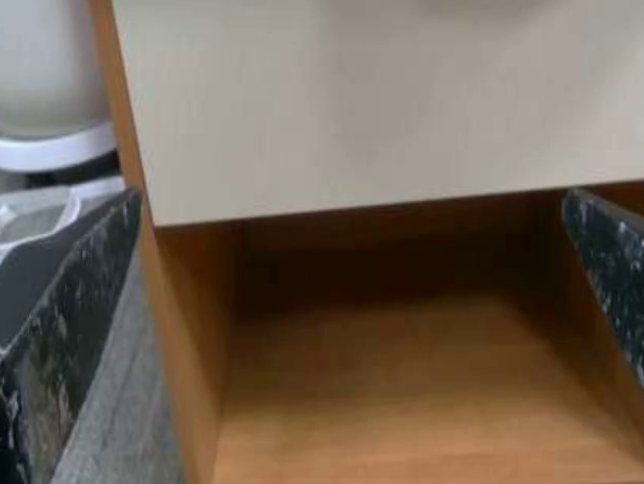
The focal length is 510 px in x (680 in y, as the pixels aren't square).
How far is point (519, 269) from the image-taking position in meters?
0.615

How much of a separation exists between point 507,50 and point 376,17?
74 millimetres

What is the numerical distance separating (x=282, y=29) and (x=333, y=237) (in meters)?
0.421

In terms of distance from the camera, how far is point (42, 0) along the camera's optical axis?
0.809 meters

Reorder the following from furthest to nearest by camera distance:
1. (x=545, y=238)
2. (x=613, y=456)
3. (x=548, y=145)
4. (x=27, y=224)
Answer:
(x=27, y=224), (x=545, y=238), (x=613, y=456), (x=548, y=145)

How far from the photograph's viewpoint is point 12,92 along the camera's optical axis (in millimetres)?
868

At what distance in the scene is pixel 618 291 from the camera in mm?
107

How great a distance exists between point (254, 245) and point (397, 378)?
25.3 centimetres

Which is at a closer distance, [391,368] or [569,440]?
[569,440]

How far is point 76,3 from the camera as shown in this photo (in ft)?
2.752

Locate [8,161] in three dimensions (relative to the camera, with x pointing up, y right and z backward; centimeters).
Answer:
(11.3, -58.8, -92.8)

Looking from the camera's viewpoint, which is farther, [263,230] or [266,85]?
[263,230]

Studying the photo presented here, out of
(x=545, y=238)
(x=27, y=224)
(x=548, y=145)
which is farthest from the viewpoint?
(x=27, y=224)

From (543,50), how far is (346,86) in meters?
0.108

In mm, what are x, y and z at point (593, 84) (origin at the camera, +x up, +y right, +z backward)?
(66, 152, -286)

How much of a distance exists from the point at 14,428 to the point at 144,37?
0.221 m

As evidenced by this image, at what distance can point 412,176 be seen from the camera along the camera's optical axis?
12.09 inches

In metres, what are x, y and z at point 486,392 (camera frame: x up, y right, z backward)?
(-0.105, 0.154, -0.494)

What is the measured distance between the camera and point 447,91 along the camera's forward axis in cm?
28.4

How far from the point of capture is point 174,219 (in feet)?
1.027

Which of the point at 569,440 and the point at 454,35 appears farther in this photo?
the point at 569,440

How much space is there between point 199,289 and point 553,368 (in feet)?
1.119

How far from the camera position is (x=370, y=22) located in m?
0.267
